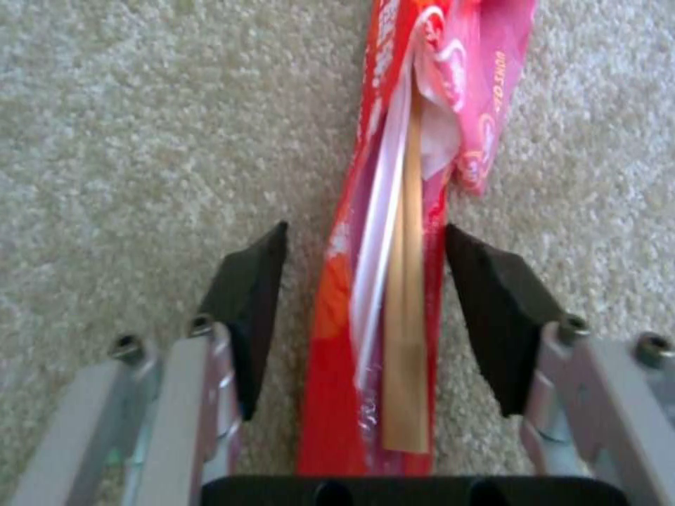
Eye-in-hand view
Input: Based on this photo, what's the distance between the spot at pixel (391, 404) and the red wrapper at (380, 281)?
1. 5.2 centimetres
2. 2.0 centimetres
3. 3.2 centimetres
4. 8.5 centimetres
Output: 3.
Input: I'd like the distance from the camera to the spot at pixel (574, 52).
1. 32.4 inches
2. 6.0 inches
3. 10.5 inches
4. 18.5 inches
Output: 2.
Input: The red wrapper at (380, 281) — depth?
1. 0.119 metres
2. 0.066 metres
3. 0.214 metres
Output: 1.
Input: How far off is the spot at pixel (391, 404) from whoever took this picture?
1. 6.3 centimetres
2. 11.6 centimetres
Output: 2.
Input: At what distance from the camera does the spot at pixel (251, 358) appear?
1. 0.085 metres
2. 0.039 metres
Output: 1.
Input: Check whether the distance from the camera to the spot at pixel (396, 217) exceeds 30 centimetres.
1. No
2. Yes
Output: 1.
